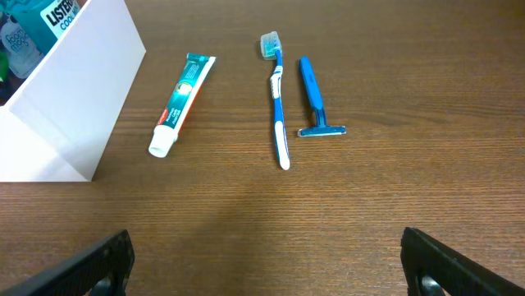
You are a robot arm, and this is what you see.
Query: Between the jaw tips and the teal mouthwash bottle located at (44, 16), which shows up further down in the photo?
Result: The jaw tips
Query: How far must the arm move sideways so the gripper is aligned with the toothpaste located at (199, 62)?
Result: Left 7.2 centimetres
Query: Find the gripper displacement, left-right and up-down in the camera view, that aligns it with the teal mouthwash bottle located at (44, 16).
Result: Left 17.6 centimetres, up 7.8 centimetres
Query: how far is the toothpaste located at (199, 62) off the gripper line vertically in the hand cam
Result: Up 3.2 centimetres
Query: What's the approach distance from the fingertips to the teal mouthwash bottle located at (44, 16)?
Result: 16.5 centimetres
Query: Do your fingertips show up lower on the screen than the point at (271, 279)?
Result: No
